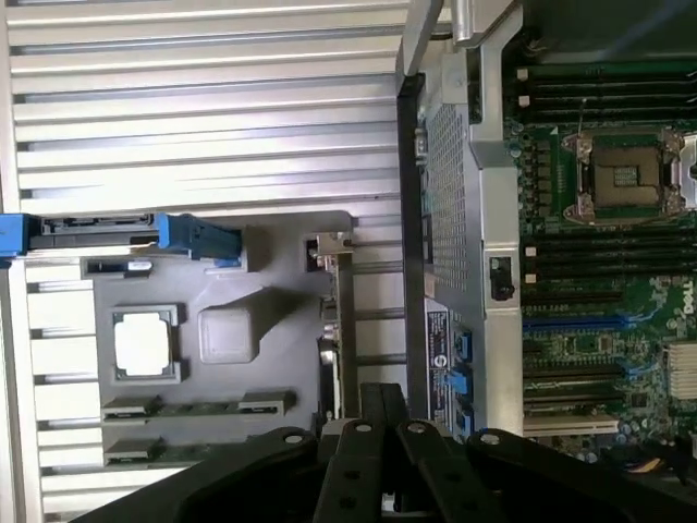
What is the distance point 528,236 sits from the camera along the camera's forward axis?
339mm

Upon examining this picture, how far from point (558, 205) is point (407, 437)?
0.298m

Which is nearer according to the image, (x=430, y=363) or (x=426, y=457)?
(x=426, y=457)

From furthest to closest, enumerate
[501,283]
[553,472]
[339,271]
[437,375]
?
[437,375] → [339,271] → [501,283] → [553,472]

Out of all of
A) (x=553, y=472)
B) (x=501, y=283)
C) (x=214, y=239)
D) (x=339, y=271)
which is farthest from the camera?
(x=339, y=271)

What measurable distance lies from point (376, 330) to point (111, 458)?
23.5 centimetres

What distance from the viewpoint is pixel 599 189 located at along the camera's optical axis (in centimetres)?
34.0

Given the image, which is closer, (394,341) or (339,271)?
(339,271)

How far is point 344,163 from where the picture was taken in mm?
365

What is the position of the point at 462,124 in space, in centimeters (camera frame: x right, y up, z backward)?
(5.8, 7.2, -21.7)

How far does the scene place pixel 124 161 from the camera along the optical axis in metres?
0.365

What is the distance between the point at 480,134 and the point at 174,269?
10.43 inches

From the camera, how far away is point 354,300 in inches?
14.42

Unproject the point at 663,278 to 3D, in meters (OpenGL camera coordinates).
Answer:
(0.256, -0.010, -0.344)

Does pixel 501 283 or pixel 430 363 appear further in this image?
pixel 430 363

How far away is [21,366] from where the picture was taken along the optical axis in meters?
0.366

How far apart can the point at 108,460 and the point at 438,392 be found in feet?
0.882

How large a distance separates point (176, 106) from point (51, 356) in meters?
0.241

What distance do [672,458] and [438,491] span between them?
312 millimetres

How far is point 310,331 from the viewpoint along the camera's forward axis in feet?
1.170

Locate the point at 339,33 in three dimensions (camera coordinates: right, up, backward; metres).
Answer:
(-0.007, 0.198, -0.362)

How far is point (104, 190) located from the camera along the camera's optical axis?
36.6 centimetres

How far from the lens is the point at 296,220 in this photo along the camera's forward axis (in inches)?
14.10
